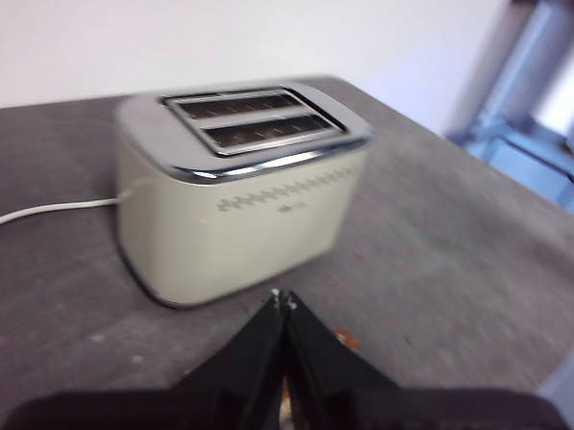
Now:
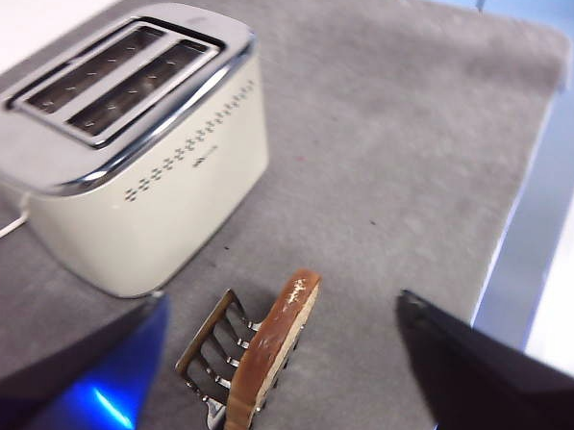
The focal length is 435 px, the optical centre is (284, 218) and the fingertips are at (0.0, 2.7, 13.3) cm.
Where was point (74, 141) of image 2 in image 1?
[202, 145]
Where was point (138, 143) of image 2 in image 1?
[251, 167]
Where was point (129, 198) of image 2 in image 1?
[221, 207]
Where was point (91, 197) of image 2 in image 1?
[195, 190]
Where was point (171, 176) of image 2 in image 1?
[259, 208]
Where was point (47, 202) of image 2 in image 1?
[159, 179]
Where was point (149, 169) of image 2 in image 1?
[246, 192]
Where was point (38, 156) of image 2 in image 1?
[170, 142]
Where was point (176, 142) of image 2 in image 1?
[277, 182]
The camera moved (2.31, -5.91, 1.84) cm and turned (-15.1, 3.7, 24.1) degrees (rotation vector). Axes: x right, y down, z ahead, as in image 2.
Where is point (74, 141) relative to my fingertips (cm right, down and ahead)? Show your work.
In image 1: (202, 145)
Lens distortion: small
Without the rotation = (202, 145) rotated by (15.1, -3.7, -24.1) degrees = (116, 71)
Shift in y = 71 − 141 = -70 px
Pixels from centre = 71 − 218 = -147 px
Depth = (focal length × move down − pixels from centre × move ahead) ÷ shift = (435 × (-5.91) − (-147) × 1.84) ÷ (-70) = (-2570.85 − (-270.48)) ÷ (-70) = -2300.37 ÷ (-70) = 32.9 cm
Right of the camera ≈ -15.7 cm
Down from the camera ≈ -5.7 cm
From the fingertips = (right, down, depth) − fingertips = (-15.7, -5.7, 32.9) − (0.0, 2.7, 13.3) = (-15.7, -8.4, 19.6) cm
Would closing now pinch that exact spot? no
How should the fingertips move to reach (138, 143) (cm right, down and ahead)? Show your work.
In image 1: (251, 167)
Lens distortion: small
Without the rotation = (251, 167) rotated by (15.1, -3.7, -24.1) degrees = (176, 73)
Shift in y = 73 − 143 = -70 px
Pixels from centre = 73 − 218 = -145 px
Depth = (focal length × move down − pixels from centre × move ahead) ÷ shift = (435 × (-5.91) − (-145) × 1.84) ÷ (-70) = (-2570.85 − (-266.8)) ÷ (-70) = -2304.05 ÷ (-70) = 32.9 cm
Right of the camera ≈ -10.9 cm
Down from the camera ≈ -5.6 cm
From the fingertips = (right, down, depth) − fingertips = (-10.9, -5.6, 32.9) − (0.0, 2.7, 13.3) = (-10.9, -8.3, 19.6) cm
Would closing now pinch that exact spot? no
